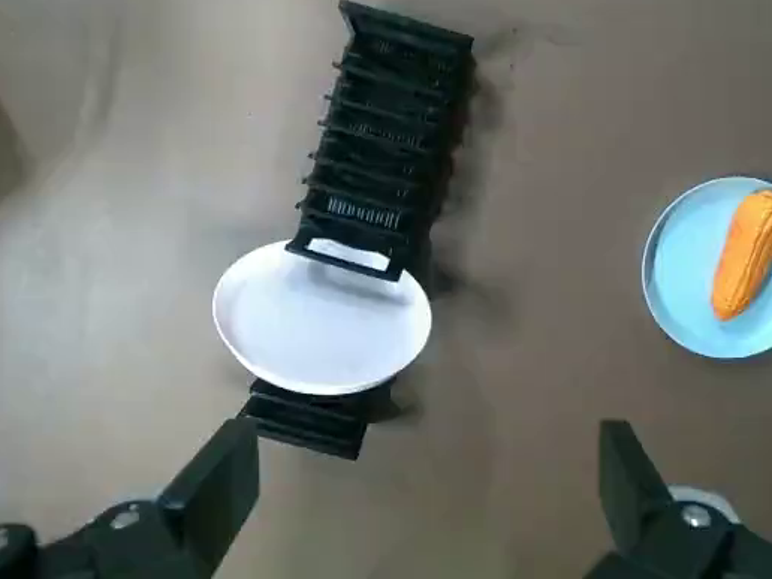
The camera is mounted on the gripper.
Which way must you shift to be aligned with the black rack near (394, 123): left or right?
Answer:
Left
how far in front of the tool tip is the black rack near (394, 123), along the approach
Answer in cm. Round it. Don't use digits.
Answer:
Forty-one centimetres
